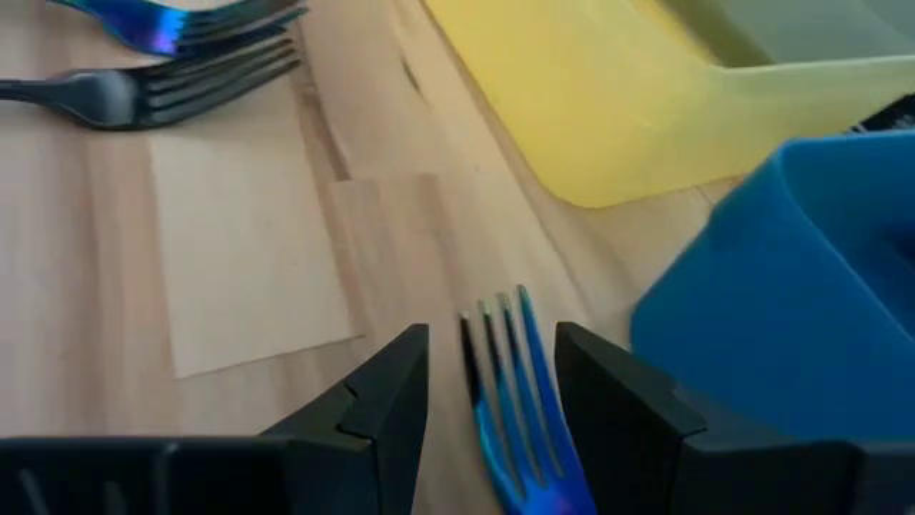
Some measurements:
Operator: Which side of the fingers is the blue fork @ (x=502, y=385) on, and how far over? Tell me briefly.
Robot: Just about 0.1 in right.
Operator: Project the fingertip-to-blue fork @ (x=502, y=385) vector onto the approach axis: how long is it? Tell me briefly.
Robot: 0.3 in more.
